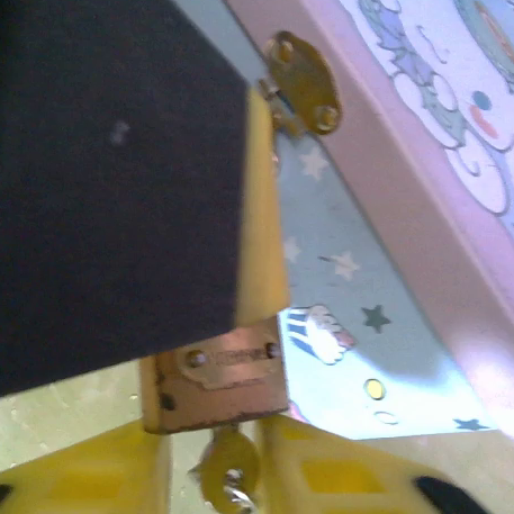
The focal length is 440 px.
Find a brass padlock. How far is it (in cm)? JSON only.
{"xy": [217, 386], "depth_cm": 7.5}
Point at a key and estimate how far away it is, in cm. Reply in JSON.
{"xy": [228, 470], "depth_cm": 8.2}
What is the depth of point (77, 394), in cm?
13.6
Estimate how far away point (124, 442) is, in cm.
7.7
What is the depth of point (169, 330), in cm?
4.7
